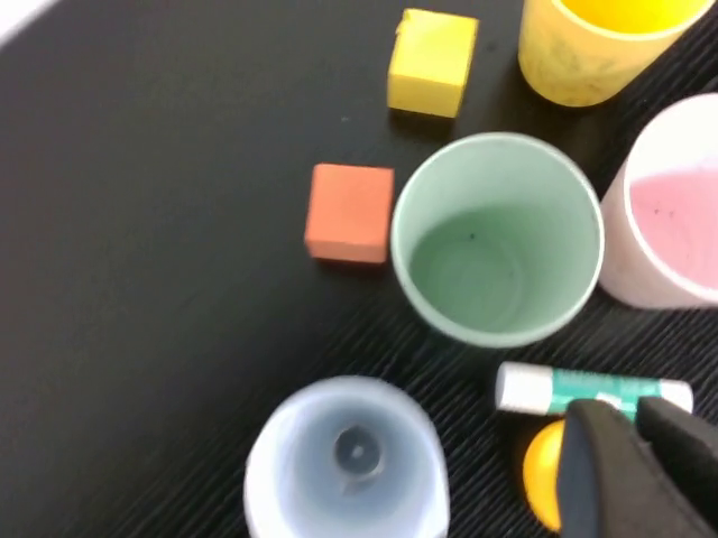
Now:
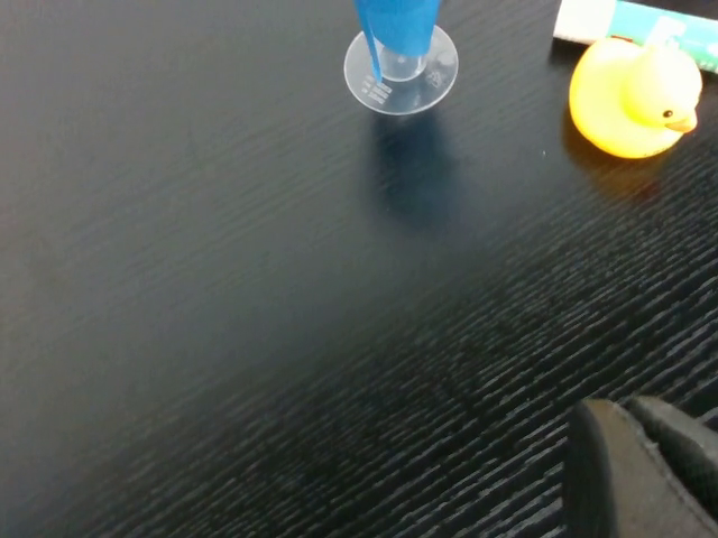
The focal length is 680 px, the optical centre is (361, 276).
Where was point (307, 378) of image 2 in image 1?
out of view
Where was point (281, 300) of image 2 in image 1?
out of view
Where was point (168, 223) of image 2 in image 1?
out of view
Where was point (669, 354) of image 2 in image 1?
out of view
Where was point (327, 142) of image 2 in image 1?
out of view
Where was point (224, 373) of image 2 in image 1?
out of view
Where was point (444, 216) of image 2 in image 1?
out of view
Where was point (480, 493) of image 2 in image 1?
out of view
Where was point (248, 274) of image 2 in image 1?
out of view
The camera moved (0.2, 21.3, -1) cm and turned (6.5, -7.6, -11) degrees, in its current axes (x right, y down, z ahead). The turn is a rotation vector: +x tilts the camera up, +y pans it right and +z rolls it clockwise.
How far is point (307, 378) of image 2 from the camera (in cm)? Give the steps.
In image 1: out of view, so can't triangulate
Estimated depth ≈ 26.5 cm
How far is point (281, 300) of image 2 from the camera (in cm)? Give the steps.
In image 1: out of view, so can't triangulate
Estimated depth ≈ 28.0 cm
